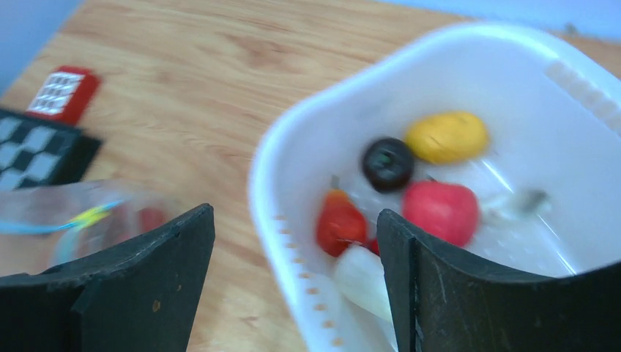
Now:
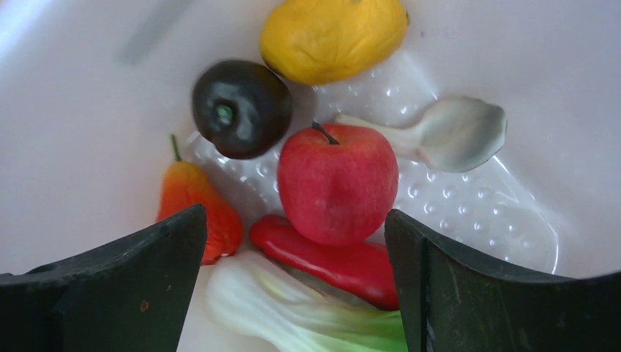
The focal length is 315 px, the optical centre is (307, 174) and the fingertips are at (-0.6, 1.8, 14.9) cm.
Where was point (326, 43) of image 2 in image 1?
[447, 138]
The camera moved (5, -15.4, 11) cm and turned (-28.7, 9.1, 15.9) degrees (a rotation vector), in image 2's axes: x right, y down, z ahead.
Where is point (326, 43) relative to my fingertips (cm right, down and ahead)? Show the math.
In image 1: (447, 138)
Lens distortion: small
With the camera's turn undone = (447, 138) rotated by (28.7, -9.1, -15.9) degrees = (374, -79)
Disparity in y = -79 - 43 = -122 px
Pixels from centre = -79 - 174 = -253 px
Depth = (focal length * move down - pixels from centre * move ahead) / disparity = (315 * (-15.4) - (-253) * 11) / (-122) = (-4851 - (-2783)) / (-122) = -2068 / (-122) = 17.0 cm
Right of the camera = (x - centre x) * depth / focal length = (326 - 307) * 17.0 / 315 = 1.0 cm
Down from the camera = (y - centre y) * depth / focal length = (43 - 174) * 17.0 / 315 = -7.1 cm
Offset = (right, down, depth) - fingertips = (1.0, -7.1, 17.0) - (-0.6, 1.8, 14.9) = (1.6, -8.9, 2.1) cm
Between the fingers? no
